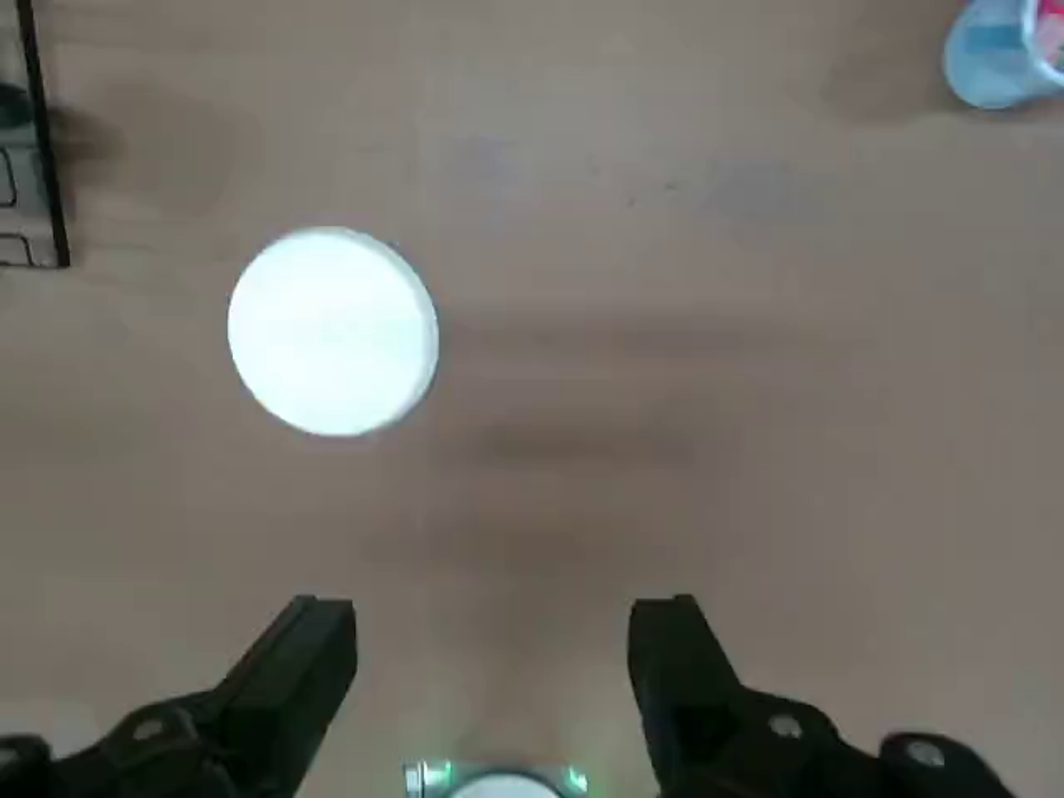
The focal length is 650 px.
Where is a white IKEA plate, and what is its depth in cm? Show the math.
Pixel: (331, 331)
Edge pixels: (228, 332), (438, 332)
Span in pixels = 438 - 228 = 210 px
True span ≈ 17.6 cm
Distance = focal length · true span / span in pixels = 650 · 17.6 / 210 = 54.5 cm
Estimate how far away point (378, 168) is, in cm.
52.3
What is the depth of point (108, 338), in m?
0.57
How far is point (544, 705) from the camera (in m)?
0.68
